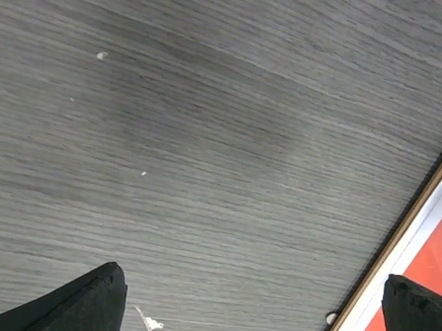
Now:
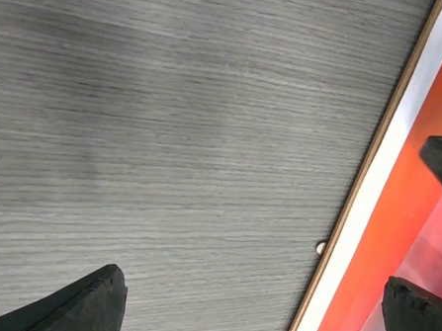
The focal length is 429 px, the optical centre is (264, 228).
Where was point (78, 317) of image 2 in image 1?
on the gripper
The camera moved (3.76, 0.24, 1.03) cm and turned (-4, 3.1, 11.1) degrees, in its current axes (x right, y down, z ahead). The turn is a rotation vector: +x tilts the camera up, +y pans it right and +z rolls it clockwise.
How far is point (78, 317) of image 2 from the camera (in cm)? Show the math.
Same point in image 1: it moves with the camera, so can't triangulate
Depth ≈ 10.8 cm
